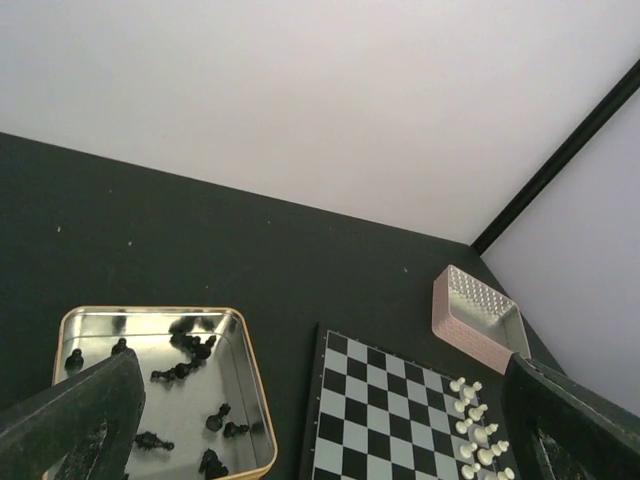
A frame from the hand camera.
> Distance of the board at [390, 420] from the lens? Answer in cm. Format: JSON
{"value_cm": 49.3}
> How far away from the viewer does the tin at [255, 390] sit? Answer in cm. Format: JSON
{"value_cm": 40.7}
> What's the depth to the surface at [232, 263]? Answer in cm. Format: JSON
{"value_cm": 60.3}
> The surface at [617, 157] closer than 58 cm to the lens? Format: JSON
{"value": false}
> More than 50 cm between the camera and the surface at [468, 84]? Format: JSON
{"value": true}
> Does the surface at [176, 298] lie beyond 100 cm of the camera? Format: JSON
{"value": false}
